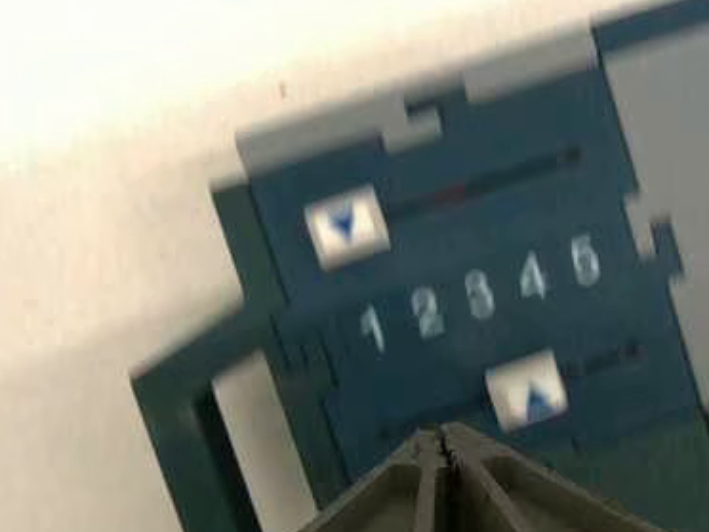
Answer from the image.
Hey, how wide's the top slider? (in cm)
2.0 cm
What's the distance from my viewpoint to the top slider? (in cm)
22.2 cm
